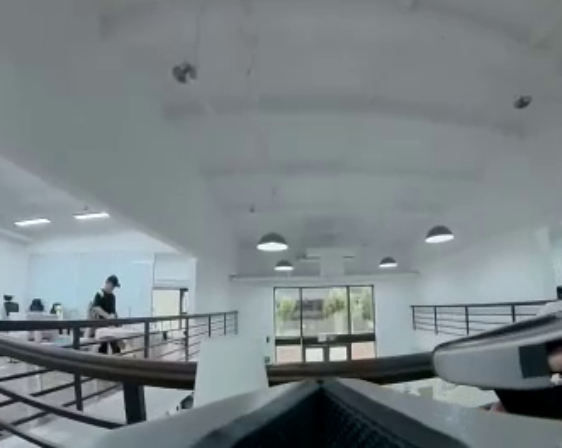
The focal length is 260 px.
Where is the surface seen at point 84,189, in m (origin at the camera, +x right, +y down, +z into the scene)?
(-2.022, -0.399, 2.380)

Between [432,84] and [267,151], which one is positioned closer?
[432,84]

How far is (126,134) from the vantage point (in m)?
2.932

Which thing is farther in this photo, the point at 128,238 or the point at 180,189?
the point at 128,238

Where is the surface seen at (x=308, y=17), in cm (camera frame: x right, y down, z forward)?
(20.5, -201.3, 218.5)

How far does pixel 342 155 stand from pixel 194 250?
133.04 inches

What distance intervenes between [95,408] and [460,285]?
7636 mm

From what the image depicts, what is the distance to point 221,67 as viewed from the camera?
2798 mm

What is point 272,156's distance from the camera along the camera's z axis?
447.8 cm

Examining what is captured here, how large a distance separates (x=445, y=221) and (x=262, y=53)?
6.192 m

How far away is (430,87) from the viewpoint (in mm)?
2792

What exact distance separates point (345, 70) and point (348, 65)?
0.264 ft

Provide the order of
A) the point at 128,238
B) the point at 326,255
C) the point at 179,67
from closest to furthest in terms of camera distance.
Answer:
the point at 179,67
the point at 128,238
the point at 326,255

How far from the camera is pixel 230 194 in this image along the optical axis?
18.541 feet

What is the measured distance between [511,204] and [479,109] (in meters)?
2.375

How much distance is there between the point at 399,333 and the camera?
7.628 metres

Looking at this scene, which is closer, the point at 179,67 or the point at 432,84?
the point at 179,67

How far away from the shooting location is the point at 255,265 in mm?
8178

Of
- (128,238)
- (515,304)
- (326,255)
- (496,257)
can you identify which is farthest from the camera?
(326,255)

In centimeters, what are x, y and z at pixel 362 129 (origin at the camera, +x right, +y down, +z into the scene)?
(120.6, -146.2, 372.5)

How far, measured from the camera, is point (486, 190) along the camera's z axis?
4.554 m

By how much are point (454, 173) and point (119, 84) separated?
5.593 metres

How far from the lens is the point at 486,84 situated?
2492mm
